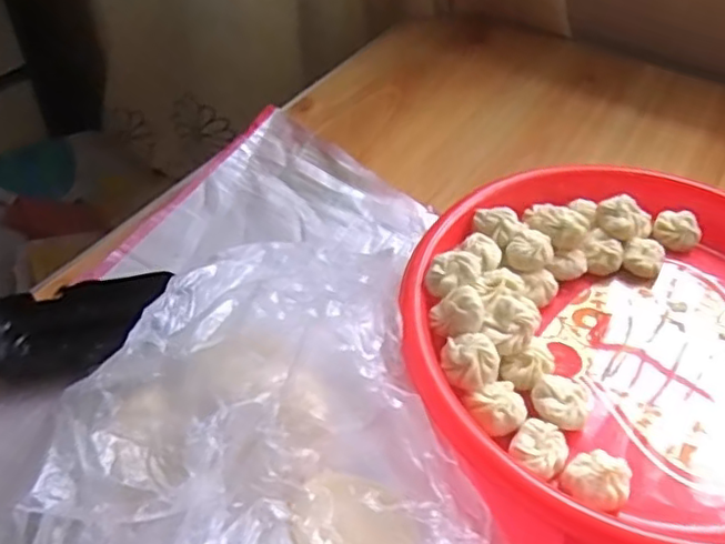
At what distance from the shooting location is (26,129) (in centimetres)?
113.1

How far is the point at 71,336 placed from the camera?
1.422ft

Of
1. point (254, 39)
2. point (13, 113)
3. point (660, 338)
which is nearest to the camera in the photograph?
point (660, 338)

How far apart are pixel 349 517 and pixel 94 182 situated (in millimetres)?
1007

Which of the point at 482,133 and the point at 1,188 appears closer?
the point at 482,133

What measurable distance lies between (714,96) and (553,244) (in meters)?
0.342

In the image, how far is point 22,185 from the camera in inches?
45.24

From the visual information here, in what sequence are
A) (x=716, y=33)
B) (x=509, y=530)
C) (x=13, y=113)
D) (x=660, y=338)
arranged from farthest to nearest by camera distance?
(x=13, y=113) > (x=716, y=33) > (x=660, y=338) > (x=509, y=530)

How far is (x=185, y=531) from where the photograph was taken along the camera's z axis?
290mm

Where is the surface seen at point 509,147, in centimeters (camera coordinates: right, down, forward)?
(12.9, -11.0, 60.1)

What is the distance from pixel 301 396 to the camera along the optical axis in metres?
0.329

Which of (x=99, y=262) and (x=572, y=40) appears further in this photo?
(x=572, y=40)

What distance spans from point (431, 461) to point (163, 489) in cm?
12.1

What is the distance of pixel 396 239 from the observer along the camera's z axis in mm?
503

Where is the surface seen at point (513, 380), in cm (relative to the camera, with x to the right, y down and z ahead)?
(8.9, 6.3, 39.9)

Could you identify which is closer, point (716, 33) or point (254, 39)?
point (716, 33)

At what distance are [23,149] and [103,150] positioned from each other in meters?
0.117

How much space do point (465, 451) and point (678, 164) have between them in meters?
0.364

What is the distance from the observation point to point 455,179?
558 mm

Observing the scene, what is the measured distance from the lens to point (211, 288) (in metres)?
0.368

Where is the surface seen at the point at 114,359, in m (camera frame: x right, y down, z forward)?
(-0.113, 0.040, 0.323)

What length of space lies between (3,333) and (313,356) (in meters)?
0.209

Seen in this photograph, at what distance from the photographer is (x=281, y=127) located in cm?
54.5
